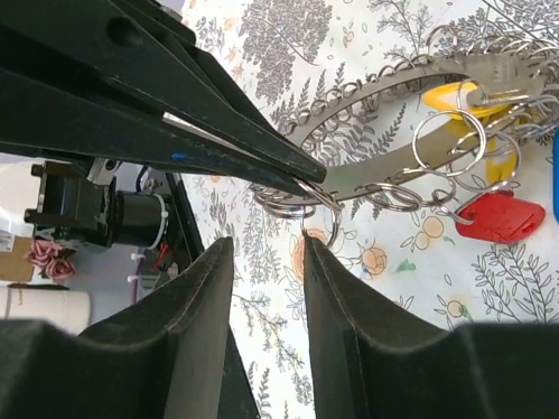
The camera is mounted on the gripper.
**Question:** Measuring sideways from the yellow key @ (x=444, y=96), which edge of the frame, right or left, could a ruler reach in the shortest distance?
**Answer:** Right.

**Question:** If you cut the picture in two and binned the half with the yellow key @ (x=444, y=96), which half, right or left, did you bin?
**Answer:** Right.

